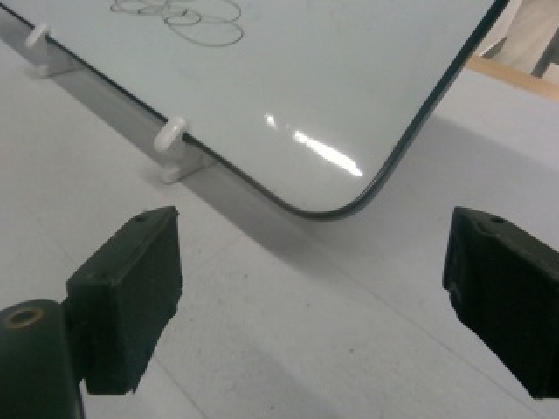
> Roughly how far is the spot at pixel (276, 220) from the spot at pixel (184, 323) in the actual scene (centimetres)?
About 7.6 centimetres.
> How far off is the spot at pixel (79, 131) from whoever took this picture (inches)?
About 10.1 inches.
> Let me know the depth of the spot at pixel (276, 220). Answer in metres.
About 0.216 metres.
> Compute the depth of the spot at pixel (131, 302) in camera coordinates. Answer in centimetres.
About 6.9 centimetres.
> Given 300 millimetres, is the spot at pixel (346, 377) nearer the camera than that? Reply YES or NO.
YES.
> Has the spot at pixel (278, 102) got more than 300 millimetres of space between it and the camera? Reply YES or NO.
NO.
